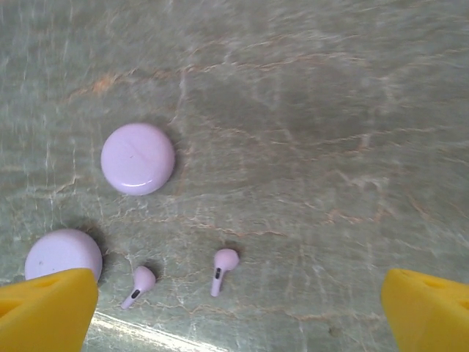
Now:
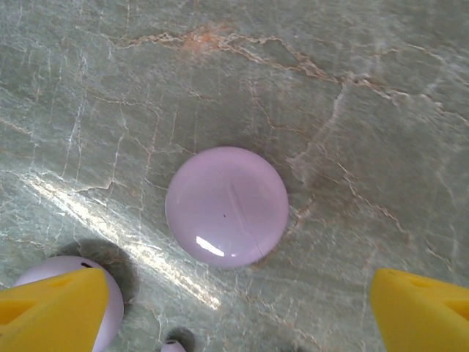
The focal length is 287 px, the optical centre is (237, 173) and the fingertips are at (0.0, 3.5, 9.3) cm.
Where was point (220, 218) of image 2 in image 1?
[130, 160]
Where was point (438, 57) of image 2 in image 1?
[222, 43]
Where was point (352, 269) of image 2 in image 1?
[233, 173]
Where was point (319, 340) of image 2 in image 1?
[236, 230]
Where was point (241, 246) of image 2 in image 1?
[150, 173]
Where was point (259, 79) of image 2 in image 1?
[136, 90]
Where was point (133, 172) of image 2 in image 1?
[85, 167]
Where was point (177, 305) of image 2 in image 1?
[137, 242]
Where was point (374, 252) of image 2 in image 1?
[241, 156]
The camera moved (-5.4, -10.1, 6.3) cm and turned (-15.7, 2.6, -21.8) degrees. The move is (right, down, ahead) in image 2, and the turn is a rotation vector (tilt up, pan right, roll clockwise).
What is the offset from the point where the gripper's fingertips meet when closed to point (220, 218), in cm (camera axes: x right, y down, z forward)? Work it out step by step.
Match in image 1: (130, 160)
Lens distortion: small
Without the rotation = (130, 160) rotated by (15.7, -2.6, 21.8) degrees = (136, 33)
Shift in y = 33 − 218 = -185 px
Pixels from centre = 33 − 173 = -140 px
Depth = (focal length × move down − pixels from centre × move ahead) ÷ shift = (287 × (-10.1) − (-140) × 6.3) ÷ (-185) = (-2898.7 − (-882)) ÷ (-185) = -2016.7 ÷ (-185) = 10.9 cm
Right of the camera = (x − centre x) × depth ÷ focal length = (220 − 237) × 10.9 ÷ 287 = -0.6 cm
Down from the camera = (y − centre y) × depth ÷ focal length = (218 − 173) × 10.9 ÷ 287 = 1.7 cm
From the fingertips = (right, down, depth) − fingertips = (-0.6, 1.7, 10.9) − (0.0, 3.5, 9.3) = (-0.6, -1.8, 1.6) cm
Would closing now pinch that exact spot? no
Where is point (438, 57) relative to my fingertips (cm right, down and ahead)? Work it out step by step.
Match in image 1: (222, 43)
Lens distortion: small
Without the rotation = (222, 43) rotated by (15.7, -2.6, 21.8) degrees = (281, -64)
Shift in x = 281 − 438 = -157 px
Pixels from centre = 281 − 237 = 44 px
Depth = (focal length × move right − pixels from centre × move ahead) ÷ shift = (287 × (-5.4) − 44 × 6.3) ÷ (-157) = (-1549.8 − 277.2) ÷ (-157) = -1827 ÷ (-157) = 11.6 cm
Right of the camera = (x − centre x) × depth ÷ focal length = (438 − 237) × 11.6 ÷ 287 = 8.1 cm
Down from the camera = (y − centre y) × depth ÷ focal length = (57 − 173) × 11.6 ÷ 287 = -4.7 cm
From the fingertips = (right, down, depth) − fingertips = (8.1, -4.7, 11.6) − (0.0, 3.5, 9.3) = (8.1, -8.2, 2.3) cm
Would closing now pinch that exact spot? no
